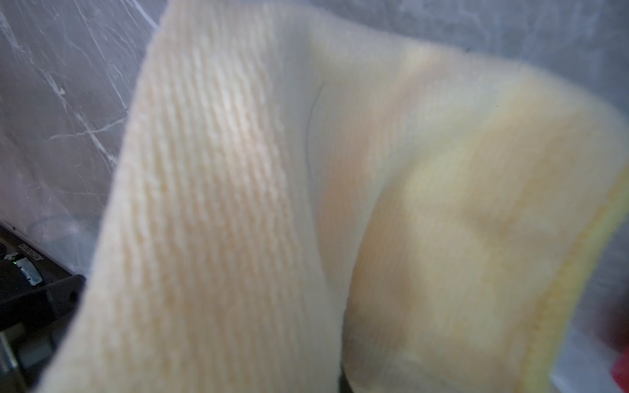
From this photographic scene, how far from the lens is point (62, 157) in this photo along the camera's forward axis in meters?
0.196

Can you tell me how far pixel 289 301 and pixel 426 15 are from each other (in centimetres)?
10.0

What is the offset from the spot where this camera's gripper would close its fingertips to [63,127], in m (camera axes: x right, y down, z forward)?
(-0.203, -0.100, 0.087)

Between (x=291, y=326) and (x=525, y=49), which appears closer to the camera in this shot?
(x=291, y=326)

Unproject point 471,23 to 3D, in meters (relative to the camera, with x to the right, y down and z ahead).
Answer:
(0.057, -0.054, 0.076)

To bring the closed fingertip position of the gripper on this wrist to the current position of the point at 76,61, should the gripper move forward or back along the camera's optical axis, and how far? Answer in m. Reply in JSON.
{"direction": "forward", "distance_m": 0.058}

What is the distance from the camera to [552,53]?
0.071 m

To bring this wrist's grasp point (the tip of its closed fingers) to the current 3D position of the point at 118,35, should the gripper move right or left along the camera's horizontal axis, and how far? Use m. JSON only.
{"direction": "left", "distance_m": 0.115}

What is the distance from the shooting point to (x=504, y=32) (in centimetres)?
7.4

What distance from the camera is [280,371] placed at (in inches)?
1.90

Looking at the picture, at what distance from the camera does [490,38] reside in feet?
0.248

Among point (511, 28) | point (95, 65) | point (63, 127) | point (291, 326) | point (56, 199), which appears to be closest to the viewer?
point (291, 326)

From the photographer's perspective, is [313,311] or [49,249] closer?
[313,311]

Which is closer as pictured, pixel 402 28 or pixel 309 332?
pixel 309 332

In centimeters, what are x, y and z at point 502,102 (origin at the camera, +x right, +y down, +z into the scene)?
(6.3, -2.7, 7.2)

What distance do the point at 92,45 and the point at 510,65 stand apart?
0.225m

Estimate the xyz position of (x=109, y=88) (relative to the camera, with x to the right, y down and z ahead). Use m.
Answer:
(-0.134, -0.065, 0.149)

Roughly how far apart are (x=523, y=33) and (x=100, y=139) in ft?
0.820

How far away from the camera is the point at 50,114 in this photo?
0.184m

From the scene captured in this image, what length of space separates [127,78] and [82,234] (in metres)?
0.179

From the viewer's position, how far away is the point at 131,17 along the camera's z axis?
12.6cm

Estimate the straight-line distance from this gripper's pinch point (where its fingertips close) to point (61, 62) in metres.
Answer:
0.235

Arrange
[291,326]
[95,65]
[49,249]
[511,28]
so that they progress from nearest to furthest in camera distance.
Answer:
[291,326], [511,28], [95,65], [49,249]

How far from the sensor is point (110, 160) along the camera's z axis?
0.563ft

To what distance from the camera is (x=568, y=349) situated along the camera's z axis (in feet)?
0.309

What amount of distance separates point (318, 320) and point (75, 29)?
0.222 m

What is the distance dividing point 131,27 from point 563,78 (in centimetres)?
20.3
